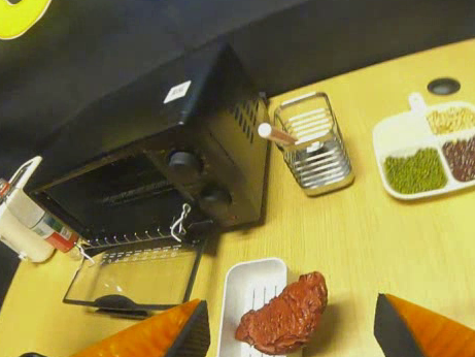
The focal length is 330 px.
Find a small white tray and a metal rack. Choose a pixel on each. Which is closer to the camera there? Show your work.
Small white tray: pixel (233, 351), depth: about 27.5 cm
Metal rack: pixel (316, 145), depth: about 42.6 cm
Comparison: 27.5 < 42.6
Answer: small white tray
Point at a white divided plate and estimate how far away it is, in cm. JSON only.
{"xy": [440, 150], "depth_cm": 37.6}
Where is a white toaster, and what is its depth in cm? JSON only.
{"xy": [15, 220], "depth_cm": 49.4}
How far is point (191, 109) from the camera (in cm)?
32.7
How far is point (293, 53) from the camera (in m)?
0.587
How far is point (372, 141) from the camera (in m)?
0.431
